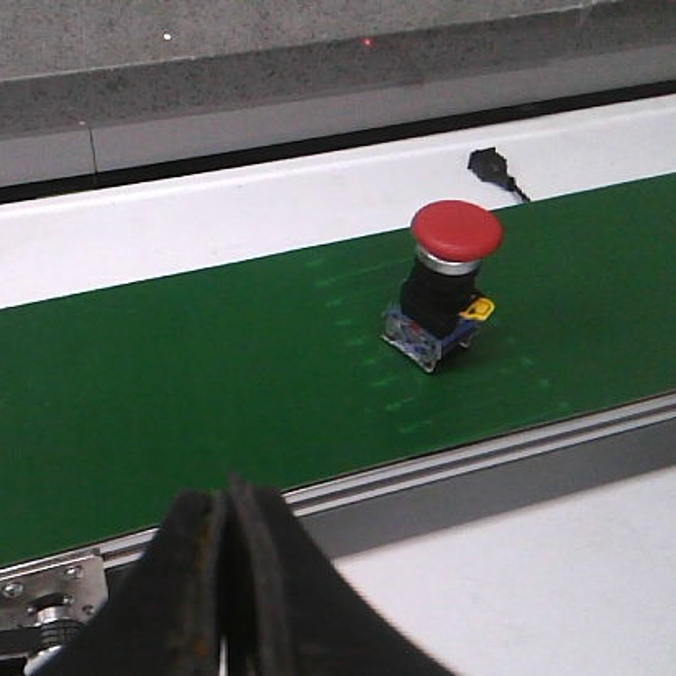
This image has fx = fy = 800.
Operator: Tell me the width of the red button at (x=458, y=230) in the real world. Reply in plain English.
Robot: The width of the red button at (x=458, y=230) is 3.6 cm.
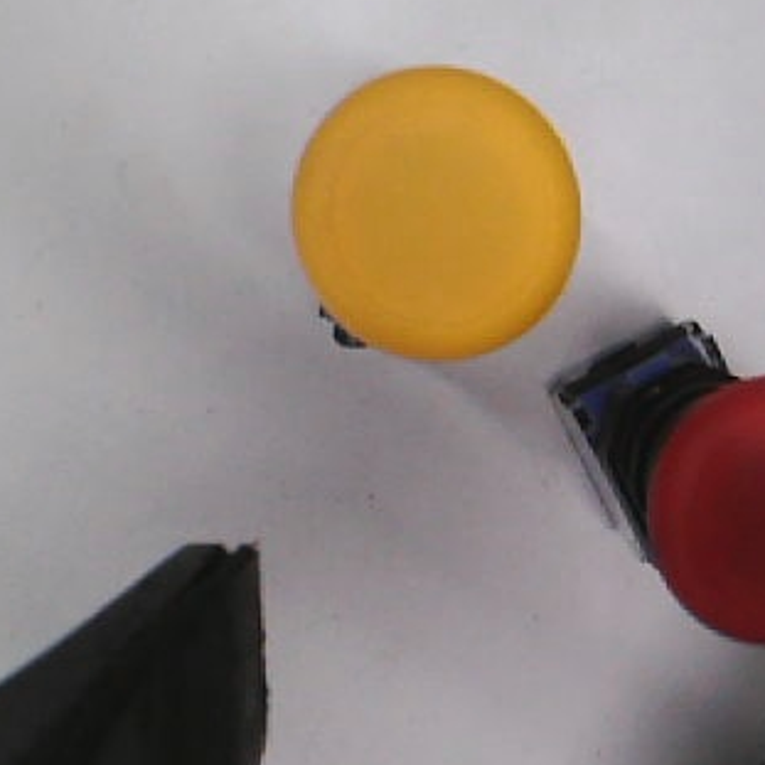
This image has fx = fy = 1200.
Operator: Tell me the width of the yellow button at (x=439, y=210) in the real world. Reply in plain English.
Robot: The width of the yellow button at (x=439, y=210) is 3.8 cm.
